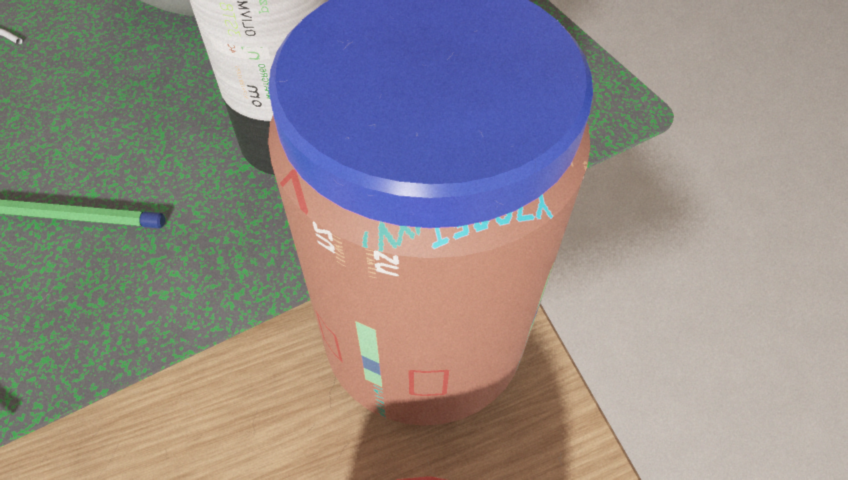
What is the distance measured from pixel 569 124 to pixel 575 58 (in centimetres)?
2.3

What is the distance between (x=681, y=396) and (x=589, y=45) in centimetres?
95.4

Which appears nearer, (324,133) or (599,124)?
(324,133)

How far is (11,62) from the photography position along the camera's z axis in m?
0.370

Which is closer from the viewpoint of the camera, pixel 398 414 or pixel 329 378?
pixel 398 414

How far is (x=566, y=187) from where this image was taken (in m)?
0.153

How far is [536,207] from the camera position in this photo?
14.7 centimetres

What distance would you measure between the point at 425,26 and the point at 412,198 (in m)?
0.055

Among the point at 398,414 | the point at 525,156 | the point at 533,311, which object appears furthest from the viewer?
the point at 398,414

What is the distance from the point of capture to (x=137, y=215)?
297 millimetres

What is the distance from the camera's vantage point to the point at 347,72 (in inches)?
5.88

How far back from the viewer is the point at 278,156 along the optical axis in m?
0.158

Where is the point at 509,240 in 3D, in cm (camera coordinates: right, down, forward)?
(2.0, 0.0, 14.6)

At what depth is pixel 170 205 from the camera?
0.310m

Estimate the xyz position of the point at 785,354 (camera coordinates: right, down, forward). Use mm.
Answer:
(706, 224, 1207)

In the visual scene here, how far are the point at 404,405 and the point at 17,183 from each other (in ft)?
0.783

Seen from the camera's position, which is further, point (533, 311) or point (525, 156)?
point (533, 311)

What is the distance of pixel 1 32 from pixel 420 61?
356 mm

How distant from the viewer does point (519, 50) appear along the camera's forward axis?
155 millimetres

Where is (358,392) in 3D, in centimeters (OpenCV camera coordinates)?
(-2.5, 5.8, 23.6)

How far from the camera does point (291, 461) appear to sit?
24.2 centimetres

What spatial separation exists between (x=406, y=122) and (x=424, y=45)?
1.08 inches

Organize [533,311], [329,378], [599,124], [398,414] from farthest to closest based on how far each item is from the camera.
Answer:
[599,124], [329,378], [398,414], [533,311]
